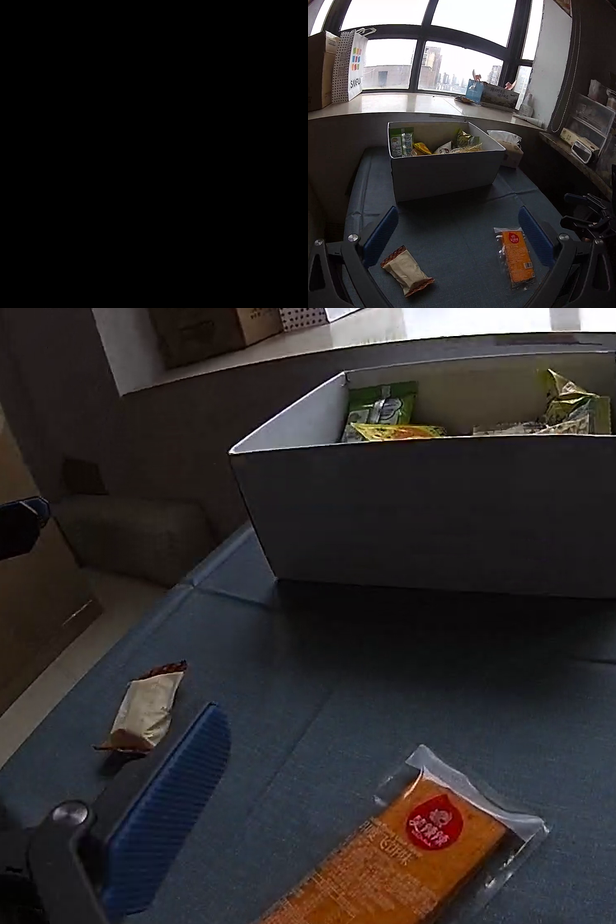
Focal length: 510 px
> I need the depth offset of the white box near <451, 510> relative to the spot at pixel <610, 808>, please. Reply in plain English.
From the viewpoint, the white box near <451, 510> is farther than the spot at pixel <610, 808> by approximately 11.1 centimetres.
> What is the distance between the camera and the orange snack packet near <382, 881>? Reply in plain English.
The orange snack packet near <382, 881> appears at a camera distance of 20.2 centimetres.
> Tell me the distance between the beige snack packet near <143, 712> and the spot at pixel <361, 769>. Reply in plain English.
A string stretched from the beige snack packet near <143, 712> to the spot at pixel <361, 769> would measure 16.0 centimetres.
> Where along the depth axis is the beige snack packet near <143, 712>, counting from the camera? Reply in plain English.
The distance between the camera and the beige snack packet near <143, 712> comes out to 33.9 centimetres.
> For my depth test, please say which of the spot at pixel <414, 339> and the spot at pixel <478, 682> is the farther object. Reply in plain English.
Of the spot at pixel <414, 339> and the spot at pixel <478, 682>, the one farther from the camera is the spot at pixel <414, 339>.
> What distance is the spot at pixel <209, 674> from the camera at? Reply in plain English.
The range from the camera to the spot at pixel <209, 674> is 37.7 centimetres.
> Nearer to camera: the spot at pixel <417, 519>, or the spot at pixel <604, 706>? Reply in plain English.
Between the spot at pixel <604, 706> and the spot at pixel <417, 519>, the nearer to the camera turns out to be the spot at pixel <604, 706>.
